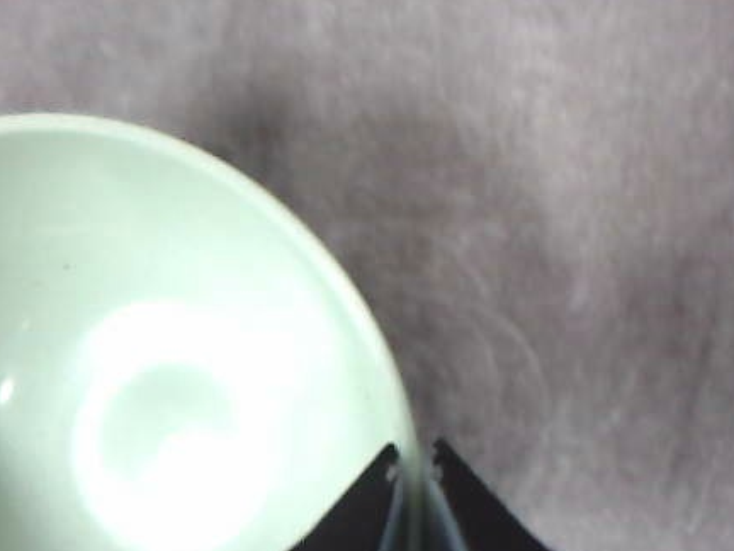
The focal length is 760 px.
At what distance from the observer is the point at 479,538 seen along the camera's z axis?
0.094 metres

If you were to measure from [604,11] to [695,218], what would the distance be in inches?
2.19

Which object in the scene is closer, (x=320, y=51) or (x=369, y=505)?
(x=369, y=505)

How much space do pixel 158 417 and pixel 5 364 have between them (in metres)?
0.034

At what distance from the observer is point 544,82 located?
0.186 m

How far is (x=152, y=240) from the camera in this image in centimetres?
16.5

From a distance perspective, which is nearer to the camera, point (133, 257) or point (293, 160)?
point (133, 257)

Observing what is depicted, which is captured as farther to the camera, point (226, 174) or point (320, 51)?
point (320, 51)

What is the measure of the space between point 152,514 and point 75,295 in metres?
0.053

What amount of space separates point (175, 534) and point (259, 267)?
66 millimetres

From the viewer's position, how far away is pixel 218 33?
0.225 metres

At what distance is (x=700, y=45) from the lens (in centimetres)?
17.4

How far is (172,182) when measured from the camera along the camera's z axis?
15.1 cm

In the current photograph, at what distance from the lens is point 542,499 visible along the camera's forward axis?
0.552 ft

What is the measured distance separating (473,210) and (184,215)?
69 mm

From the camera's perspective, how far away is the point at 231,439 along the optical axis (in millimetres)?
176

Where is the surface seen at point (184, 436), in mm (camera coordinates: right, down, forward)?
(-42, 37, 179)

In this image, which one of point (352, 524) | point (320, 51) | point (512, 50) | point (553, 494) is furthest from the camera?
point (320, 51)

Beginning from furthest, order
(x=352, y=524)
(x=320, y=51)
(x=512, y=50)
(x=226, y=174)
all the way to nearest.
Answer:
(x=320, y=51) > (x=512, y=50) > (x=226, y=174) > (x=352, y=524)

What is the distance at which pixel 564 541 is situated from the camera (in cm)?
16.5

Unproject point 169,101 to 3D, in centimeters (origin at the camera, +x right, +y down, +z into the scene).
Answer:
(-5.6, -5.0, 22.7)

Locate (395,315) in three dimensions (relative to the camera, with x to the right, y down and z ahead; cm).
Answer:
(0.7, 1.0, 18.9)

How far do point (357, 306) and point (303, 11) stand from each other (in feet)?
0.397
